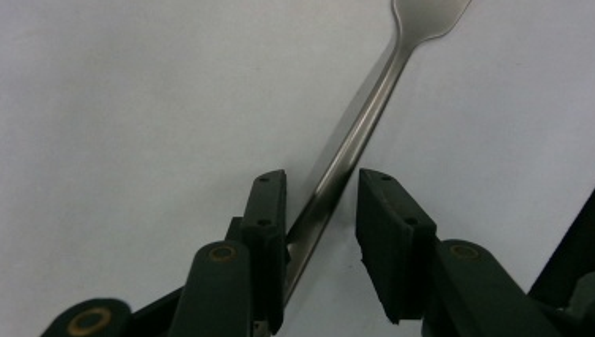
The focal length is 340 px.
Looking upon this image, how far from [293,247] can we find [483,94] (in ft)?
0.27

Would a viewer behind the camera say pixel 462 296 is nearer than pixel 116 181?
Yes

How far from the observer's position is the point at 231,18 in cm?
10.9

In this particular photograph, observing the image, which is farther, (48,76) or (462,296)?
(48,76)

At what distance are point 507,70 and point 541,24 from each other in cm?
1.9

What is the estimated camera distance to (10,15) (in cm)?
10.4

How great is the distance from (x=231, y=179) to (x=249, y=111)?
2.3 cm

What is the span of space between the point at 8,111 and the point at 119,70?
3.7 cm

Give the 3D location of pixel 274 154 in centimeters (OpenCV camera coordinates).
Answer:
(-0.8, -0.5, 11.3)

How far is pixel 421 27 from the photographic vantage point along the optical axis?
0.368 ft

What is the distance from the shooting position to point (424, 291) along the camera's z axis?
6.5cm

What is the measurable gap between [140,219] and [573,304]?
0.21 meters

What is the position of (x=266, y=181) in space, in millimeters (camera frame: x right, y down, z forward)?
(-9, 4, 103)

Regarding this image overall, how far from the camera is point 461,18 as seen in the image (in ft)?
0.37

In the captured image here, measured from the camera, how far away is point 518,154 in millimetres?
119

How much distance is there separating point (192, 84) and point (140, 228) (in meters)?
0.05

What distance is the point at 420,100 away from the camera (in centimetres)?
11.5

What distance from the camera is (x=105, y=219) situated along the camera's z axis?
111 mm

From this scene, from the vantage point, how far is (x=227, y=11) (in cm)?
10.9

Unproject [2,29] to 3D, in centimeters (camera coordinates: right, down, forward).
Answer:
(-9.0, -4.3, 10.4)
